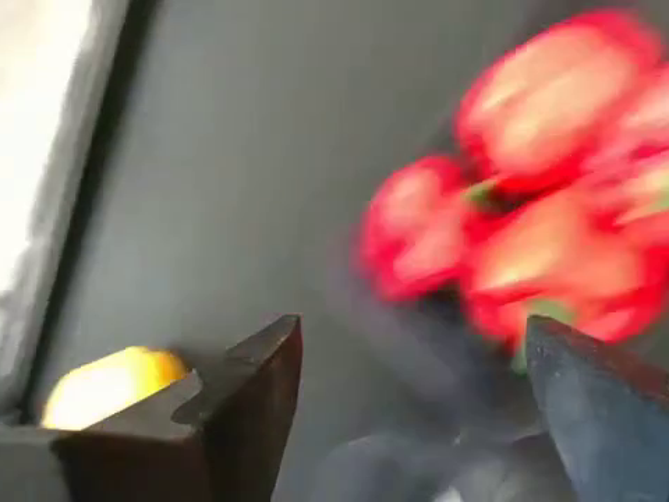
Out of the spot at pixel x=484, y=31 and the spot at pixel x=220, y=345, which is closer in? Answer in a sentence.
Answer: The spot at pixel x=484, y=31 is closest.
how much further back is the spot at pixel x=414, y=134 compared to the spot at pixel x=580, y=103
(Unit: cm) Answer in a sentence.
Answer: I'd say 12.0 centimetres.
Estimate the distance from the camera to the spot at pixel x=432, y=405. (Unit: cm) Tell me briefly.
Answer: 29.0 centimetres, roughly.
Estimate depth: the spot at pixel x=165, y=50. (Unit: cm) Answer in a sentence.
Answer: It's roughly 37.5 centimetres from the lens.
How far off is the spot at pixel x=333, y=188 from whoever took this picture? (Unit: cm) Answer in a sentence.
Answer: The depth is 32.0 centimetres.
